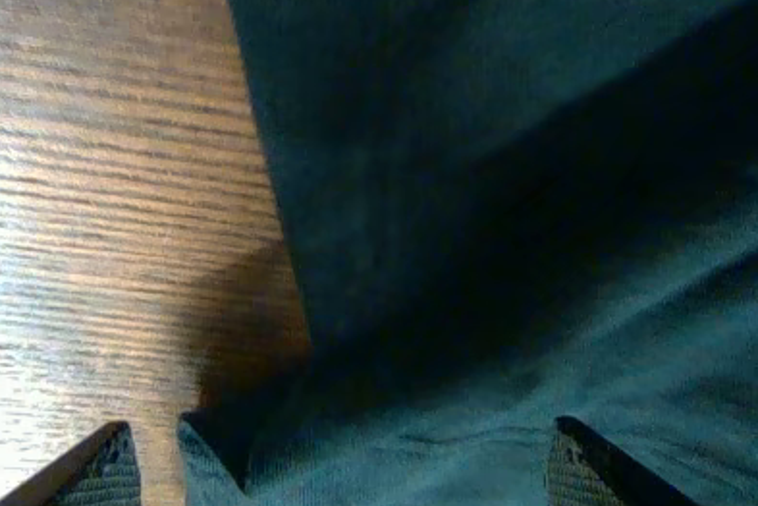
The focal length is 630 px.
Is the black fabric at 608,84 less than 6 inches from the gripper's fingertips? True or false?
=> true
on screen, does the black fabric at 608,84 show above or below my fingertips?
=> above
